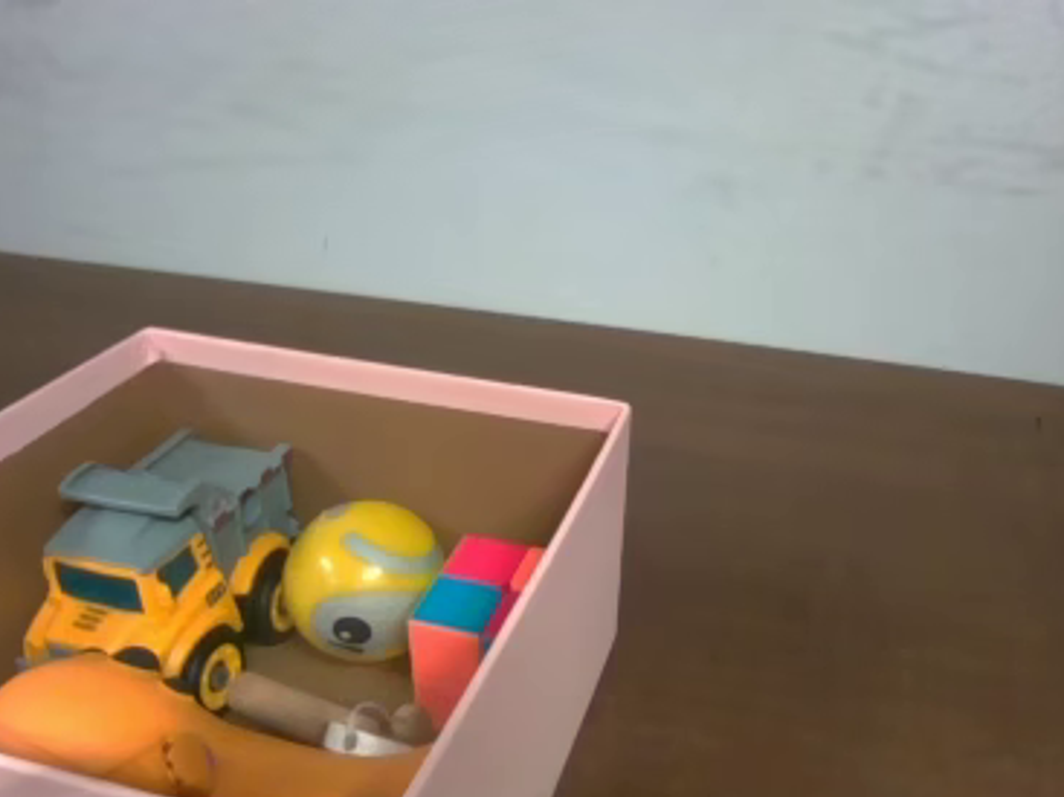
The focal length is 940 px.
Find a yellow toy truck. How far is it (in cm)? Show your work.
Pixel: (169, 549)
Edges: (57, 534), (281, 585)
Size in pixels = sqrt((281 - 57)^2 + (585 - 534)^2) = 230 px
Real size ≈ 7.3 cm
Distance from the camera = focal length * real size / size in pixels = 940 * 7.3 / 230 = 29.8 cm
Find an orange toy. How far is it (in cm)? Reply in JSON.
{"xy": [85, 714], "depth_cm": 23.5}
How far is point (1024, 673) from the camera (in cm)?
36.2
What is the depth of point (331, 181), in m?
0.62
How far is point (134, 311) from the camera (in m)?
0.61
